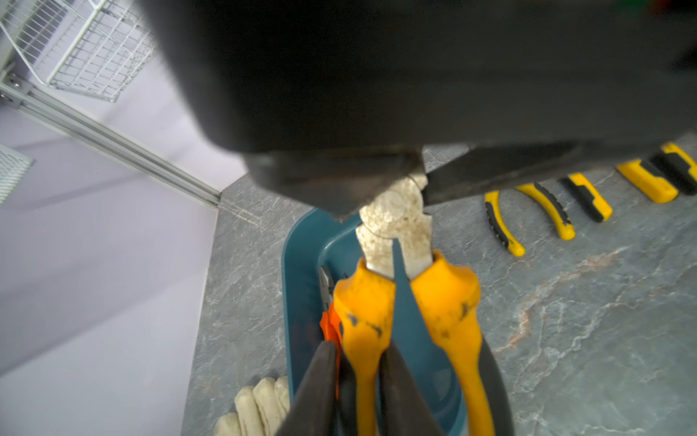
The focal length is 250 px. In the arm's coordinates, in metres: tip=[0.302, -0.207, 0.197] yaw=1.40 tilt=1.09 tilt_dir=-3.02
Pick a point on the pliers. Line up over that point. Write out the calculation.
Pliers: at (357, 302)
Going straight down, the gripper lands at: (352, 353)
Gap right in the image ≈ 0.014 m
Gap up in the image ≈ 0.012 m
Image right, in the arm's axes = (cos(yaw), sin(yaw)) = (cos(1.40), sin(1.40)) = (0.170, 0.985)
Image up, in the arm's axes = (-sin(yaw), cos(yaw)) = (-0.985, 0.170)
Move = gap right × image right + gap up × image up = 0.014 × (0.170, 0.985) + 0.012 × (-0.985, 0.170) = (-0.009, 0.016) m
Target = tip + move = (0.302, -0.207) + (-0.009, 0.016) = (0.293, -0.191) m
Length of the move = √((-0.009)² + 0.016²) = 0.018 m
Lined up to begin with (within 0.02 m)? 0.018 < 0.02, so yes
